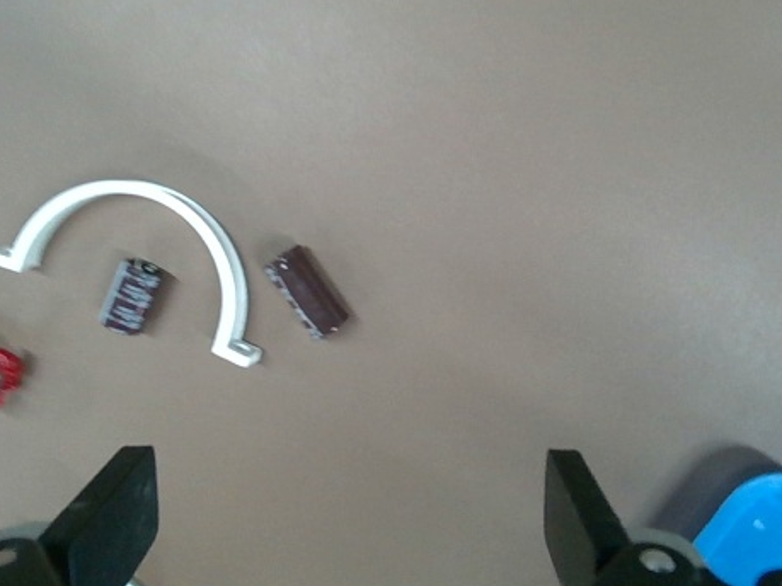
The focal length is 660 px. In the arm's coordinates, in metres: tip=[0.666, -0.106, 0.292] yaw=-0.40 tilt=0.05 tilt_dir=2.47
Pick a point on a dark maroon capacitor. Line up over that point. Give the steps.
Dark maroon capacitor: at (135, 287)
Where the gripper would land: (399, 292)
Offset right in the image ≈ -0.178 m
Offset up in the image ≈ 0.010 m
Image right, in the arm's axes = (cos(yaw), sin(yaw)) = (cos(-0.40), sin(-0.40)) = (0.921, -0.389)
Image up, in the arm's axes = (-sin(yaw), cos(yaw)) = (0.389, 0.921)
Move = offset right × image right + offset up × image up = -0.178 × (0.921, -0.389) + 0.010 × (0.389, 0.921) = (-0.160, 0.078) m
Goal = tip + move = (0.666, -0.106) + (-0.160, 0.078) = (0.506, -0.028) m
Distance to move = √((-0.160)² + 0.078²) = 0.178 m
Lined up before moving (within 0.02 m)? 0.178 ≥ 0.02, so no
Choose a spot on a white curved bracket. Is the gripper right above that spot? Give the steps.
White curved bracket: at (21, 258)
Where the gripper would land: (399, 292)
Offset right in the image ≈ -0.261 m
Offset up in the image ≈ 0.031 m
Image right, in the arm's axes = (cos(yaw), sin(yaw)) = (cos(-0.40), sin(-0.40)) = (0.921, -0.389)
Image up, in the arm's axes = (-sin(yaw), cos(yaw)) = (0.389, 0.921)
Move = offset right × image right + offset up × image up = -0.261 × (0.921, -0.389) + 0.031 × (0.389, 0.921) = (-0.228, 0.130) m
Goal = tip + move = (0.666, -0.106) + (-0.228, 0.130) = (0.438, 0.024) m
Distance to move = √((-0.228)² + 0.130²) = 0.262 m
Lined up (within 0.02 m)? 0.262 ≥ 0.02, so no
